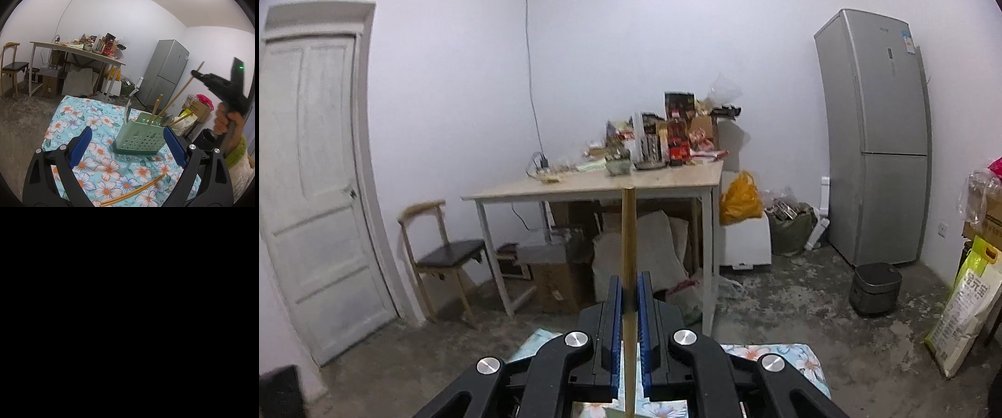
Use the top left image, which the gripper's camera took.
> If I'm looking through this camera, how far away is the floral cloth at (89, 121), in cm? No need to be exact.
35 centimetres.
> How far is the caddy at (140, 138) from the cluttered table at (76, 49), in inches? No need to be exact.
37 inches.
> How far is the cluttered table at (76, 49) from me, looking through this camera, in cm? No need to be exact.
76 centimetres.
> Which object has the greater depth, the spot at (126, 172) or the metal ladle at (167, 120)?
The metal ladle at (167, 120).
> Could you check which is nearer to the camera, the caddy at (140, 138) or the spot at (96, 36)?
The caddy at (140, 138).
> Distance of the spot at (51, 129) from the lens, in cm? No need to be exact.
25 centimetres.
